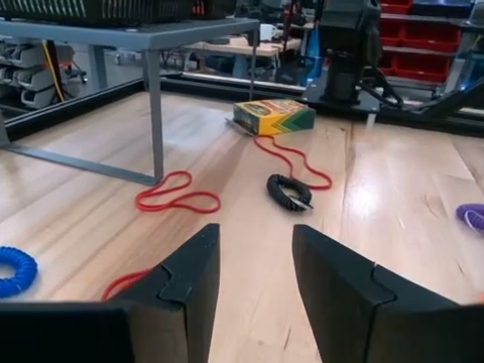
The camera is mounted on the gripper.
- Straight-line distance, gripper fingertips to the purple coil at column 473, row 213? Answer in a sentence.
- Right now, the purple coil at column 473, row 213 is 27.1 cm from the gripper tips.
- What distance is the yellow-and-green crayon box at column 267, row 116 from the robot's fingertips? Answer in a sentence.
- The distance separating the yellow-and-green crayon box at column 267, row 116 from the fingertips is 35.2 cm.
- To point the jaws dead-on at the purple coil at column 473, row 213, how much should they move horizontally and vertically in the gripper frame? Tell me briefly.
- Shift 20.5 cm right and 6.6 cm down.
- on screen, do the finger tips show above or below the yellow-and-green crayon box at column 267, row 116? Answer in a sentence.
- The finger tips appear below the yellow-and-green crayon box at column 267, row 116 in the image.
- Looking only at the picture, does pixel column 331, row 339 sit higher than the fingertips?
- No.
